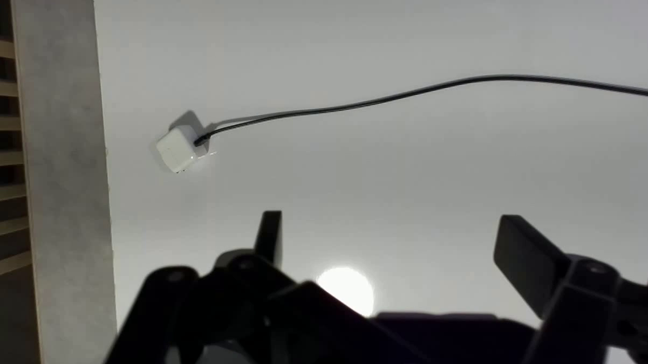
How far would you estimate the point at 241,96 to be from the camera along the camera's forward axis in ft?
1.523

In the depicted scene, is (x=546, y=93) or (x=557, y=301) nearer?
(x=557, y=301)

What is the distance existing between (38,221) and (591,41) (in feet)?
2.478

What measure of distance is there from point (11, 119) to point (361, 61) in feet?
1.990

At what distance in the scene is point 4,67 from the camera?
637 mm

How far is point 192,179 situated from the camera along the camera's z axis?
0.510m

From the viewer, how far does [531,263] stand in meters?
0.136

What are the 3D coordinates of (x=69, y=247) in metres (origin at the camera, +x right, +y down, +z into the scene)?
(-0.393, 0.101, 0.607)

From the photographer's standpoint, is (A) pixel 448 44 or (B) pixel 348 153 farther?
(B) pixel 348 153

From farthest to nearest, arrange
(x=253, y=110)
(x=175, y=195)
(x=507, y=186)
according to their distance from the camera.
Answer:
(x=175, y=195) > (x=253, y=110) > (x=507, y=186)

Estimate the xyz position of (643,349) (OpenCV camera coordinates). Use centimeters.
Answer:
(9.1, 4.8, 11.4)

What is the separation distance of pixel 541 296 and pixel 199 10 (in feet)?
1.489

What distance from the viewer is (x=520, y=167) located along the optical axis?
398mm

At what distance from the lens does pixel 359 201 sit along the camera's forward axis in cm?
45.3

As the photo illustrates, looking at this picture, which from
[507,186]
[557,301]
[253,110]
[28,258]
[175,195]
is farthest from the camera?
[28,258]

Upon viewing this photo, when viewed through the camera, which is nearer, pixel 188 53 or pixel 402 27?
pixel 402 27

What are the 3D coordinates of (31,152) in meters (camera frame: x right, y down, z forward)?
(-0.436, -0.044, 0.586)

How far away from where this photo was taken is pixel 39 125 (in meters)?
0.569

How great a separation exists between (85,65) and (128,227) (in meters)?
0.226

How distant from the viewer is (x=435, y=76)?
1.316 ft

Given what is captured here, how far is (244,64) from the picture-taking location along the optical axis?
1.491 ft

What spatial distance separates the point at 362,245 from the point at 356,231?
0.018 meters

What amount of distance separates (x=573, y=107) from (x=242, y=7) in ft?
1.158
